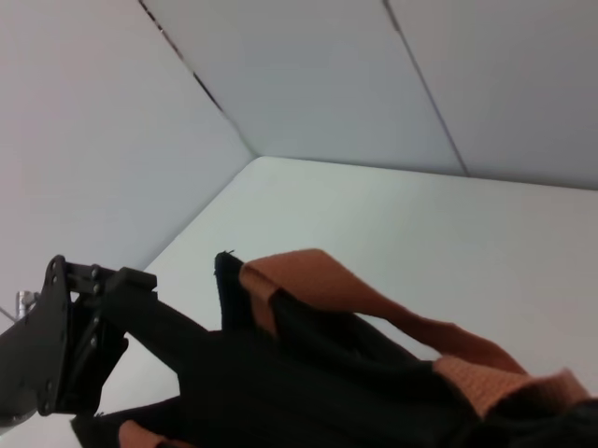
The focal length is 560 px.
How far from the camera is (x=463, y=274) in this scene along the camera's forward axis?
48.1 cm

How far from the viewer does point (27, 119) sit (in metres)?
0.691

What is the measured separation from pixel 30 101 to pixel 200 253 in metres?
0.277

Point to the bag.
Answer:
[308, 392]

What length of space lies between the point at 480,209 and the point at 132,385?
1.366ft

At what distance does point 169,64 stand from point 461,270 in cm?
50.9

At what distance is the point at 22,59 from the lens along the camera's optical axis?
67.6cm

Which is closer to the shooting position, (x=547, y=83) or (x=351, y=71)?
(x=547, y=83)

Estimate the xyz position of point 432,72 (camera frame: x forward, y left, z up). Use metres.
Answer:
(0.491, -0.109, 0.132)

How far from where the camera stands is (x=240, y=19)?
616 mm

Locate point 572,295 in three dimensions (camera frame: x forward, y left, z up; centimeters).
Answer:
(41.0, -19.2, -5.0)

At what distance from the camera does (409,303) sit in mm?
491

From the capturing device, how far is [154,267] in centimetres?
80.3

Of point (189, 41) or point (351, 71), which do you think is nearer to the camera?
point (351, 71)

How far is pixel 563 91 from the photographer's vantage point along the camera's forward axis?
0.419 meters

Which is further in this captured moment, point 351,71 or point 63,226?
point 63,226

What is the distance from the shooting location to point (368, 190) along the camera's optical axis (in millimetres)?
654

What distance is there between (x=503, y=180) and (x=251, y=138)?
0.405m
